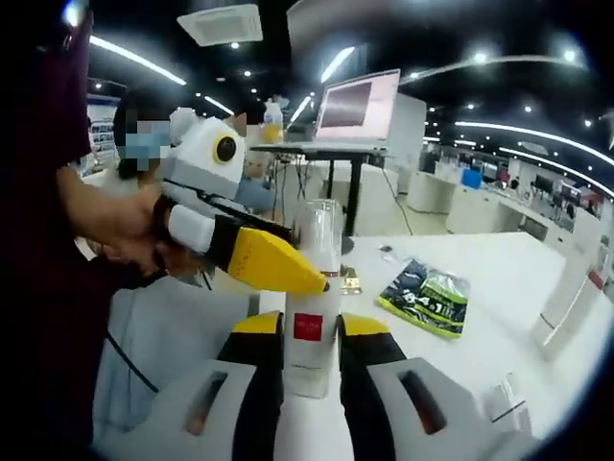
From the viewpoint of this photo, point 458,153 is 13.8 feet away.
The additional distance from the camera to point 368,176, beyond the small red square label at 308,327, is 5.6 feet.
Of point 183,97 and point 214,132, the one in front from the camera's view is point 214,132.
